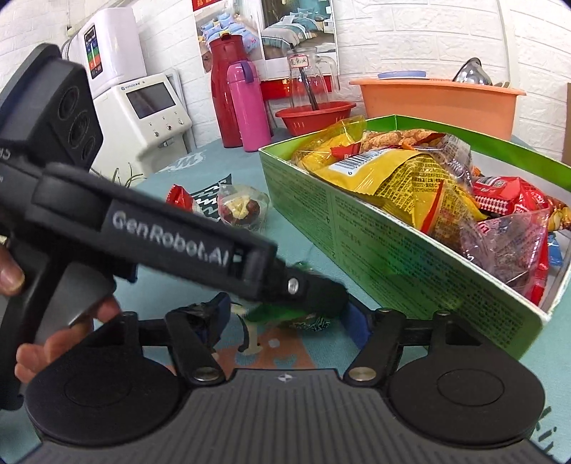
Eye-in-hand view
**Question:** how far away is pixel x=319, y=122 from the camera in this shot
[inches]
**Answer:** 20.3

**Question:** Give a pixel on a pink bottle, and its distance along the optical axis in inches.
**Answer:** x=248, y=107, 19.7 inches

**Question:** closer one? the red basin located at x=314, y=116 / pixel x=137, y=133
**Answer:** red basin located at x=314, y=116

